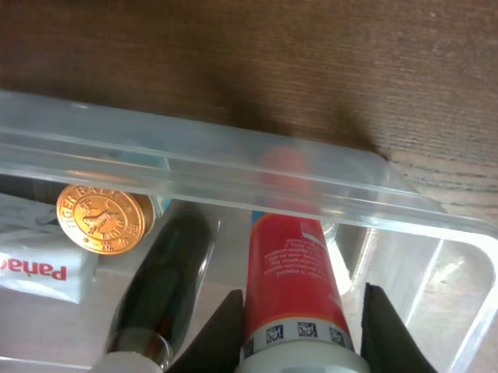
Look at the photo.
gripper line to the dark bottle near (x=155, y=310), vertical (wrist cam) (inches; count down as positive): 1.5
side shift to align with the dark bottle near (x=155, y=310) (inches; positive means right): -2.2
